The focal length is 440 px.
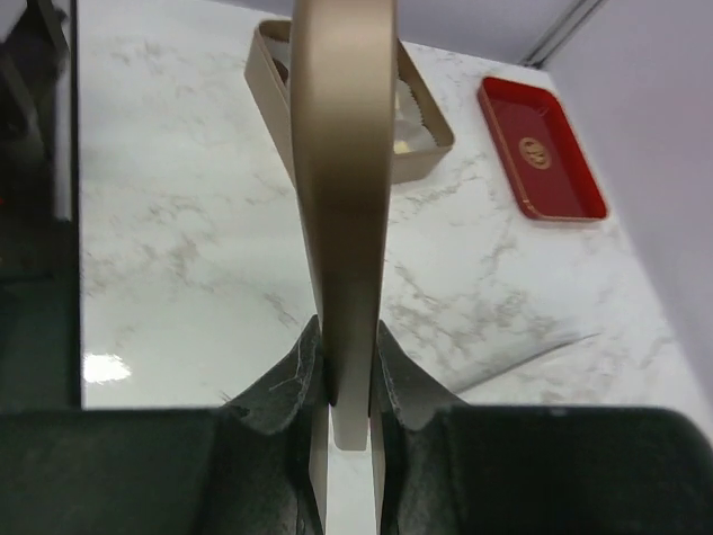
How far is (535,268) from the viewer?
0.55m

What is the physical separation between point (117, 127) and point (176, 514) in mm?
448

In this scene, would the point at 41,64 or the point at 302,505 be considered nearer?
the point at 302,505

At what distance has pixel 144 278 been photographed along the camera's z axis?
0.35 meters

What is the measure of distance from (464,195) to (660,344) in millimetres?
338

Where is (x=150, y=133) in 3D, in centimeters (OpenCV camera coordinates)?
(-19.3, -12.6, 41.1)

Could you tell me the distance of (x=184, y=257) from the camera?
375mm

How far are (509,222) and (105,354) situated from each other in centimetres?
46.6

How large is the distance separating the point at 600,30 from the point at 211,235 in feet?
2.30

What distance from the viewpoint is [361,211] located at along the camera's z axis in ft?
0.20

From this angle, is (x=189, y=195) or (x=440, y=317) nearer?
(x=189, y=195)

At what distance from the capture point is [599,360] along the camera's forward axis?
0.53 metres

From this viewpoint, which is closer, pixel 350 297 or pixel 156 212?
pixel 350 297

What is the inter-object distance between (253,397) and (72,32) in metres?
0.49

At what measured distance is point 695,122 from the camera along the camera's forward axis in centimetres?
58.9

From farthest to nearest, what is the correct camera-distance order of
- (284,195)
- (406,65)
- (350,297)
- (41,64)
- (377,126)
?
(406,65) > (284,195) > (41,64) > (350,297) > (377,126)

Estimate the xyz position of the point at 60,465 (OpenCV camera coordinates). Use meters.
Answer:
(-0.021, 0.014, 0.031)

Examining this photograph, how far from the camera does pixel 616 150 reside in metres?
0.68

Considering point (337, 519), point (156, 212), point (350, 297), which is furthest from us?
point (156, 212)

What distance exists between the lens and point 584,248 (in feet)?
1.98

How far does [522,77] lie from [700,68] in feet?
0.78

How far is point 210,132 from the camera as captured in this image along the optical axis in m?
0.44

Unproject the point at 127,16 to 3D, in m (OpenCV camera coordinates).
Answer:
(-0.239, -0.262, 0.455)
